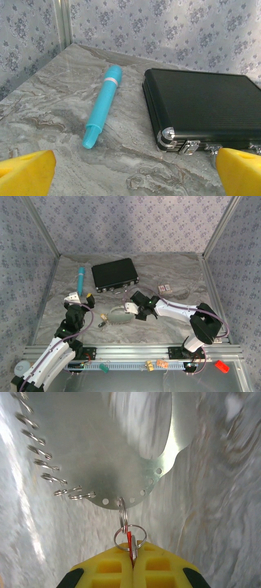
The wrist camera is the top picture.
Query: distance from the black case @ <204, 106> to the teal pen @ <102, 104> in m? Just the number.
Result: 0.206
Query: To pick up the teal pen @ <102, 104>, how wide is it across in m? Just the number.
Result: 0.031
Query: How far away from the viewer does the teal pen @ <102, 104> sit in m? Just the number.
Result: 0.331
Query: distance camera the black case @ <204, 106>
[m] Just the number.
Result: 0.319
